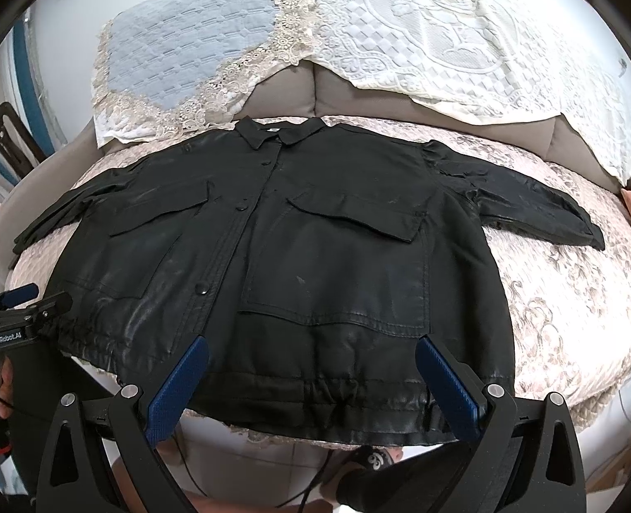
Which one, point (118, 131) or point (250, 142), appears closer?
point (250, 142)

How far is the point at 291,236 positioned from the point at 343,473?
0.433 metres

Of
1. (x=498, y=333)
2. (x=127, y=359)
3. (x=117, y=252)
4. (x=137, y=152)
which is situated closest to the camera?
(x=498, y=333)

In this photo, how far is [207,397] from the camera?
155 mm

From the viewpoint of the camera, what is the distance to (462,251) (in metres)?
0.211

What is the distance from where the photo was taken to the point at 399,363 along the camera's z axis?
161 mm

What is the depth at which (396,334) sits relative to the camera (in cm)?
17.6

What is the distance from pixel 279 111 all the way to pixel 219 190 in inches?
13.28

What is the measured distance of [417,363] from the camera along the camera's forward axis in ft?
0.337

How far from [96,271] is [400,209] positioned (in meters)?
0.370

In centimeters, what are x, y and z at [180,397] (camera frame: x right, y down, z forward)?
(-5.0, 5.3, 7.4)

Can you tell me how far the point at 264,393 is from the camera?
15.4 cm

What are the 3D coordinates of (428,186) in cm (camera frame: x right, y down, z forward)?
(14.2, -8.8, 28.8)

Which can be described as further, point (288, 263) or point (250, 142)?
point (250, 142)

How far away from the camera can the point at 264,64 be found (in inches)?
17.10

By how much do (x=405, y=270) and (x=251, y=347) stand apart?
14.4cm

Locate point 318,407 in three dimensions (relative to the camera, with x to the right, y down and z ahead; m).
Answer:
(0.002, 0.101, 0.148)

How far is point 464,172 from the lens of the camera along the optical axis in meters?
0.310

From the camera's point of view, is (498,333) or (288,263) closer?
(498,333)

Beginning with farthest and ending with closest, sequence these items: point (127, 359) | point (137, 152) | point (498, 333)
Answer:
point (137, 152), point (127, 359), point (498, 333)

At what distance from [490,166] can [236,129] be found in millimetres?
463

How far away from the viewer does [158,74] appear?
416 millimetres

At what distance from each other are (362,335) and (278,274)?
0.089 metres
